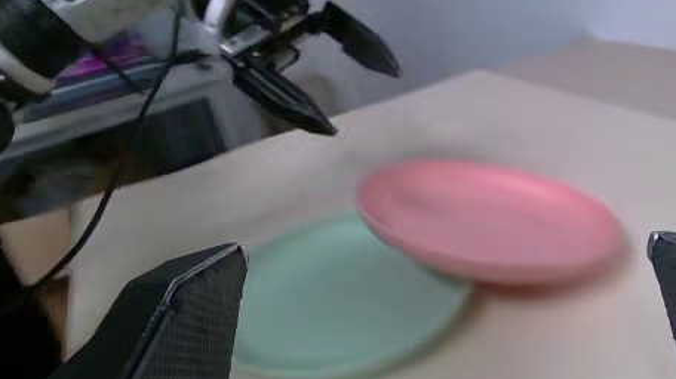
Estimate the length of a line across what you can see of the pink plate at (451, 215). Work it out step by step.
Actual span ~ 18.1 cm
Edge pixels: (358, 197), (619, 249)
Apparent span = sqrt((619 - 358)**2 + (249 - 197)**2) = 266 px
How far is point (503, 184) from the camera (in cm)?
50.1
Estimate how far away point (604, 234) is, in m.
0.42
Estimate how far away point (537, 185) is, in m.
0.50
